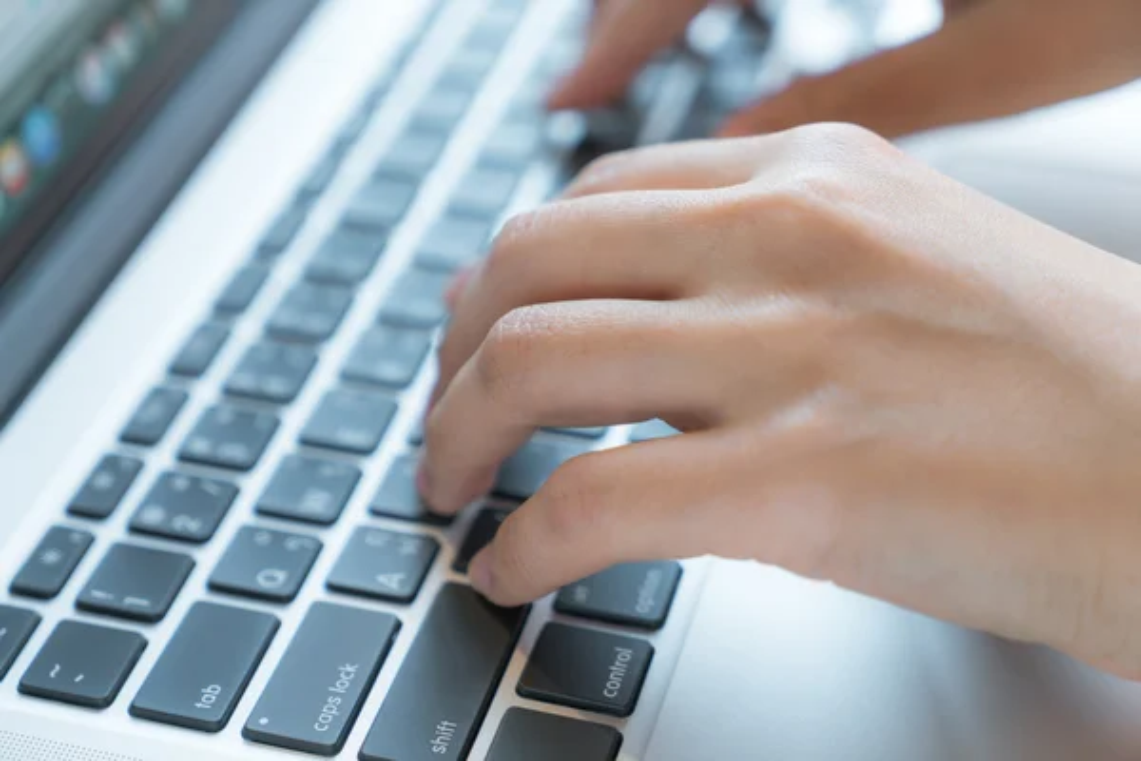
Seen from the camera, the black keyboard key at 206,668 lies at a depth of 33 centimeters.
